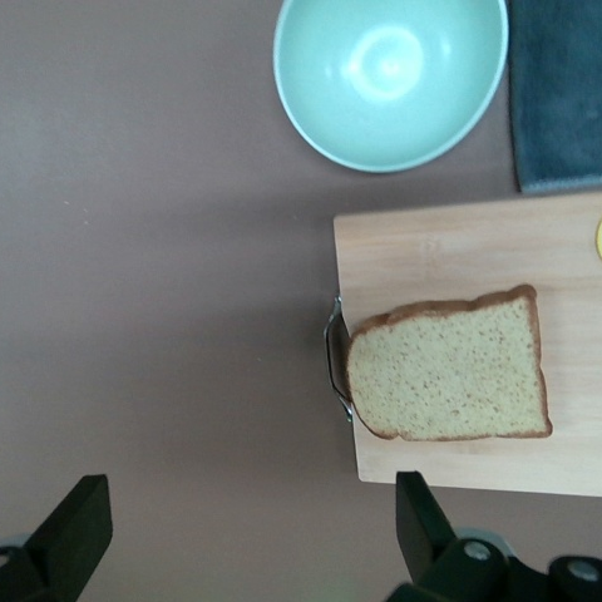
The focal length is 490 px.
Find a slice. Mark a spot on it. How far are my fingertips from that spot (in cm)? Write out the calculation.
Where the fingertips would meet: pixel (254, 479), depth ~ 16.4 cm
Slice: pixel (440, 370), depth ~ 36.2 cm
Ahead = object depth - fingertip depth = 36.2 - 16.4 = 19.8 cm
Right of the fingertips ~ 12.6 cm
Down from the fingertips ~ -0.9 cm
Straight-line distance = sqrt(ahead**2 + right**2 + down**2) = sqrt(19.8**2 + 12.6**2 + (-0.9)**2) = 23.5 cm
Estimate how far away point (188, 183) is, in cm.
39.4
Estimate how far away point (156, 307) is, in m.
0.441
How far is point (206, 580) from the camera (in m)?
0.544
